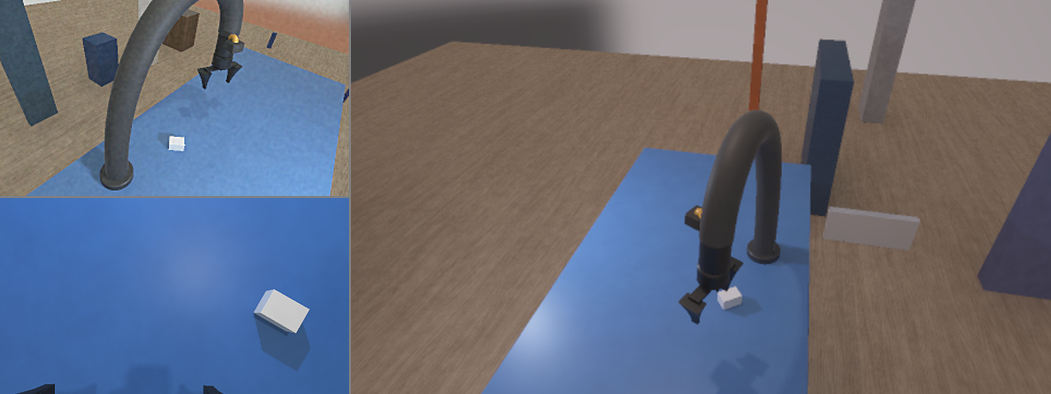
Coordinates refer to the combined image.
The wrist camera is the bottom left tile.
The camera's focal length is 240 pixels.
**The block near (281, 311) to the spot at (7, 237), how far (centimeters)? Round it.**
It's about 38cm.

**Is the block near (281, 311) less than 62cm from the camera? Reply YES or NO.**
YES

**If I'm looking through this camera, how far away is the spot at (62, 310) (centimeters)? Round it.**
32cm or so.

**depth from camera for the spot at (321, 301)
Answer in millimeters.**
Close to 318mm.

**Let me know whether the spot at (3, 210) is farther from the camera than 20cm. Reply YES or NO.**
YES

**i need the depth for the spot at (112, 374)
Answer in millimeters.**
Approximately 318mm.

